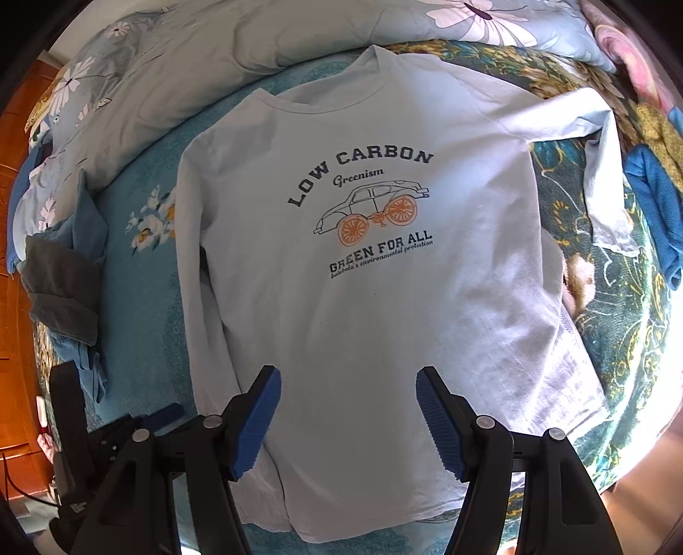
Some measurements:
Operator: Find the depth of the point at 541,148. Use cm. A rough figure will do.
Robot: It's roughly 18 centimetres from the lens.
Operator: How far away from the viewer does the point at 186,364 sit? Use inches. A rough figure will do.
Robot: 9 inches, roughly.
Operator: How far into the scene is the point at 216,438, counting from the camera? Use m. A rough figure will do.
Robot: About 0.06 metres.
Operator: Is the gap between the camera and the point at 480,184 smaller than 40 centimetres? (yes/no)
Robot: Yes.
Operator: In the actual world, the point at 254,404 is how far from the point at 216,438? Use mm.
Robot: They're about 20 millimetres apart.
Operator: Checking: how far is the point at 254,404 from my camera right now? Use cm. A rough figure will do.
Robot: Somewhere near 8 centimetres.
